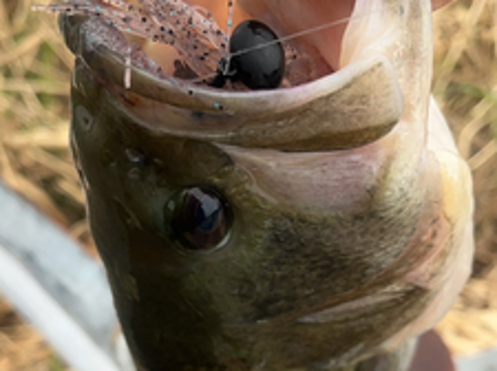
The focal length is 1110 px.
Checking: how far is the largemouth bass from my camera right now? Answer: The largemouth bass sits about 205 mm away.
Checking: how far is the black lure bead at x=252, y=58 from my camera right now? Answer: The black lure bead at x=252, y=58 sits about 194 mm away.
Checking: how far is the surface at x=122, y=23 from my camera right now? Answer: The surface at x=122, y=23 sits about 191 mm away.
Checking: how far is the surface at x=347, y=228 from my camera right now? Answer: The surface at x=347, y=228 sits about 212 mm away.
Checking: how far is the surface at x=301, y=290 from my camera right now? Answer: The surface at x=301, y=290 sits about 222 mm away.
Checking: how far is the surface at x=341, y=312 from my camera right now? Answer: The surface at x=341, y=312 sits about 233 mm away.
